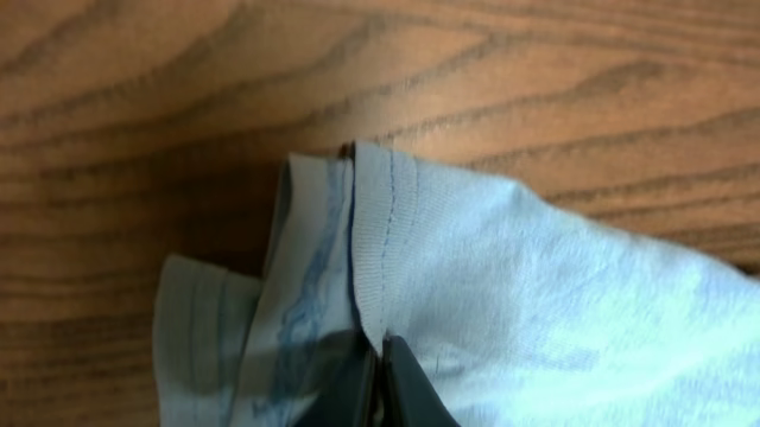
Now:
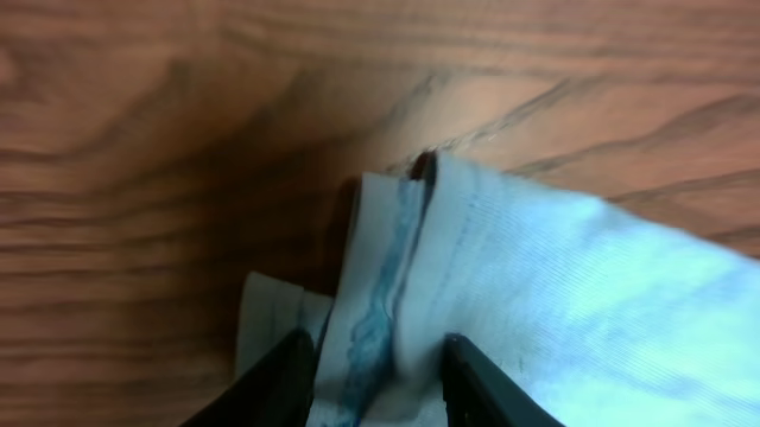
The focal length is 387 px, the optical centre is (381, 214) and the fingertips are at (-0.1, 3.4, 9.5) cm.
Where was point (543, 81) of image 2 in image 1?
[474, 34]
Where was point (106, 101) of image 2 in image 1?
[30, 21]
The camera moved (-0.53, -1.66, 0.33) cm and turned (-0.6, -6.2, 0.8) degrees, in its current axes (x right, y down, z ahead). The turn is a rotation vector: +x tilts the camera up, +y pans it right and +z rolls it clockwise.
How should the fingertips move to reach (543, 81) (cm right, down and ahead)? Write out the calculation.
In image 1: (474, 34)
Lens distortion: small
Corrected for the turn = (474, 34) rotated by (0.6, 6.2, -0.8) degrees = (518, 21)
Shift in y = 21 - 81 = -60 px
Pixels from centre = 21 - 214 = -193 px
Depth = (focal length · move down - pixels from centre · move ahead) / shift = (387 · (-1.66) - (-193) · 0.33) / (-60) = (-642.42 - (-63.69)) / (-60) = -578.73 / (-60) = 9.6 cm
Right of the camera = (x - centre x) · depth / focal length = (543 - 381) · 9.6 / 387 = 4.0 cm
Down from the camera = (y - centre y) · depth / focal length = (81 - 214) · 9.6 / 387 = -3.3 cm
From the fingertips = (right, down, depth) - fingertips = (4.0, -3.3, 9.6) - (-0.1, 3.4, 9.5) = (4.1, -6.7, 0.1) cm
Would the fingertips close on that exact spot? no
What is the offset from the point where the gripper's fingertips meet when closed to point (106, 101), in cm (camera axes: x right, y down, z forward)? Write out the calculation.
In image 1: (30, 21)
Lens distortion: small
Corrected for the turn = (30, 21) rotated by (0.6, 6.2, -0.8) degrees = (96, 37)
Shift in y = 37 - 101 = -64 px
Pixels from centre = 37 - 214 = -177 px
Depth = (focal length · move down - pixels from centre · move ahead) / shift = (387 · (-1.66) - (-177) · 0.33) / (-64) = (-642.42 - (-58.41)) / (-64) = -584.01 / (-64) = 9.1 cm
Right of the camera = (x - centre x) · depth / focal length = (106 - 381) · 9.1 / 387 = -6.5 cm
Down from the camera = (y - centre y) · depth / focal length = (101 - 214) · 9.1 / 387 = -2.7 cm
From the fingertips = (right, down, depth) - fingertips = (-6.5, -2.7, 9.1) - (-0.1, 3.4, 9.5) = (-6.4, -6.1, -0.4) cm
Would the fingertips close on that exact spot? no
